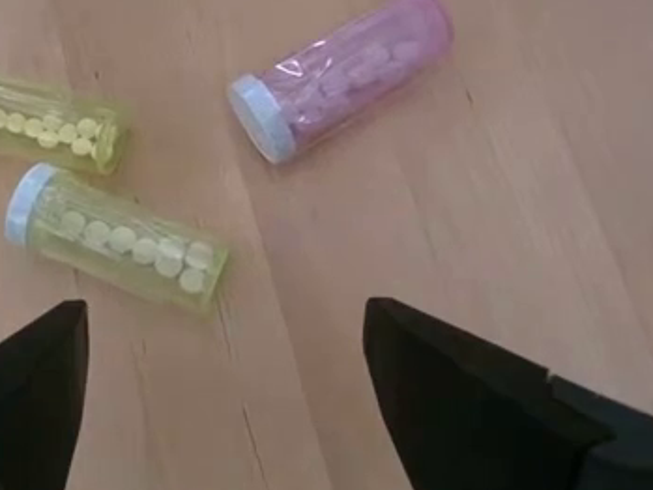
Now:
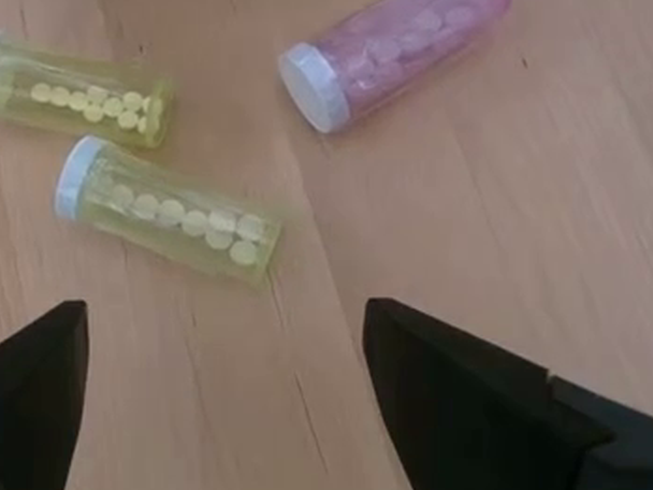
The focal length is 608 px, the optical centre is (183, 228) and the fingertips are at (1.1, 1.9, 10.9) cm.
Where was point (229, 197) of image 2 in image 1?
[179, 225]
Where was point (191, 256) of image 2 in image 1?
[140, 284]
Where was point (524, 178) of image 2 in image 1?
[467, 209]
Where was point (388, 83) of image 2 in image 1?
[334, 115]
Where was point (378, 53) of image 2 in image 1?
[326, 85]
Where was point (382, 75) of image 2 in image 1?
[329, 108]
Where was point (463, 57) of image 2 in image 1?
[409, 89]
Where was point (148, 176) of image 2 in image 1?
[99, 204]
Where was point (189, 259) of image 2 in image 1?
[138, 286]
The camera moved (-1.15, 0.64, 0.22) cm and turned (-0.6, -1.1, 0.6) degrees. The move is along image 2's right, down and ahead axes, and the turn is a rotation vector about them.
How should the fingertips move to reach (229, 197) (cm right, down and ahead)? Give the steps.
Match in image 1: (179, 225)
Lens distortion: small
Without the rotation = (179, 225) rotated by (0.6, 1.1, -0.6) degrees = (191, 219)
Disparity in x = 191 - 229 = -38 px
Pixels from centre = 191 - 183 = 8 px
Depth = (focal length * move right - pixels from centre * move ahead) / disparity = (608 * (-1.15) - 8 * 0.22) / (-38) = (-699.2 - 1.76) / (-38) = -700.96 / (-38) = 18.4 cm
Right of the camera = (x - centre x) * depth / focal length = (229 - 183) * 18.4 / 608 = 1.4 cm
Down from the camera = (y - centre y) * depth / focal length = (197 - 228) * 18.4 / 608 = -0.9 cm
Offset = (right, down, depth) - fingertips = (1.4, -0.9, 18.4) - (1.1, 1.9, 10.9) = (0.3, -2.8, 7.5) cm
Would the fingertips close on that exact spot? no
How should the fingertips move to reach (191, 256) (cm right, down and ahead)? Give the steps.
Match in image 1: (140, 284)
Lens distortion: small
Without the rotation = (140, 284) rotated by (0.6, 1.1, -0.6) degrees = (152, 278)
Disparity in x = 152 - 191 = -39 px
Pixels from centre = 152 - 183 = -31 px
Depth = (focal length * move right - pixels from centre * move ahead) / disparity = (608 * (-1.15) - (-31) * 0.22) / (-39) = (-699.2 - (-6.82)) / (-39) = -692.38 / (-39) = 17.8 cm
Right of the camera = (x - centre x) * depth / focal length = (191 - 183) * 17.8 / 608 = 0.2 cm
Down from the camera = (y - centre y) * depth / focal length = (256 - 228) * 17.8 / 608 = 0.8 cm
Offset = (right, down, depth) - fingertips = (0.2, 0.8, 17.8) - (1.1, 1.9, 10.9) = (-0.9, -1.1, 6.9) cm
Would the fingertips close on that exact spot? no
